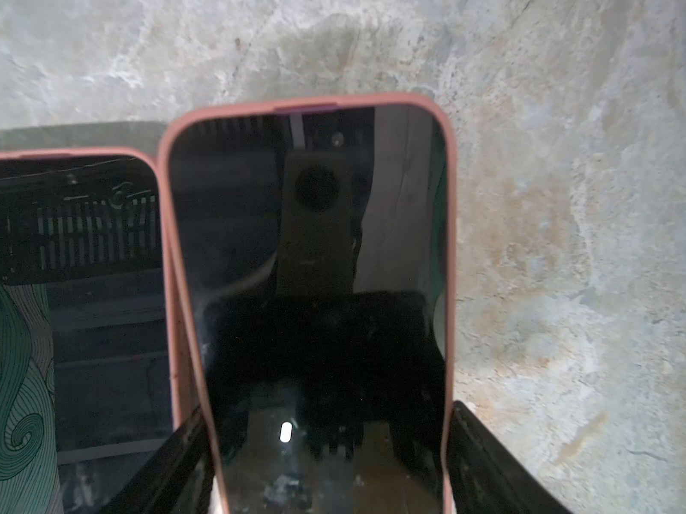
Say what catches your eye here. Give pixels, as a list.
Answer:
- pink case (450, 267)
- phone (308, 267)

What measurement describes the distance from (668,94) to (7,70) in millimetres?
264

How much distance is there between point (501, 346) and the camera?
123mm

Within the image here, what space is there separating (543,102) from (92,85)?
17.6 centimetres

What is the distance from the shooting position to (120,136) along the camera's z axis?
0.100m

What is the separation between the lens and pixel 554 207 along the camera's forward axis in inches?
4.97

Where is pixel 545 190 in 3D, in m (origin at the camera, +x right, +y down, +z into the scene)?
(0.085, -0.026, 0.125)

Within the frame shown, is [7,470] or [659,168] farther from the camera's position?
[659,168]

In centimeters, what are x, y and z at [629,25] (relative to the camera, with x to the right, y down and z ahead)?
(12.5, -9.6, 13.2)

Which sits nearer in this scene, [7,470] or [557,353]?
[7,470]

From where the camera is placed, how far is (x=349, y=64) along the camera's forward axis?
0.370ft

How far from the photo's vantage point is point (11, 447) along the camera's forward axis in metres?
0.087

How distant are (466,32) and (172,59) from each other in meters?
0.116

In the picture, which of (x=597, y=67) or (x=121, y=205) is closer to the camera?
(x=121, y=205)

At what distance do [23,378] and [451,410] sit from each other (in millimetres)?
130

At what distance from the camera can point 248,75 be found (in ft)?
0.350

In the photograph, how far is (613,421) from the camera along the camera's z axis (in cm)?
13.1

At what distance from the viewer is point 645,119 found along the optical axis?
0.133 m
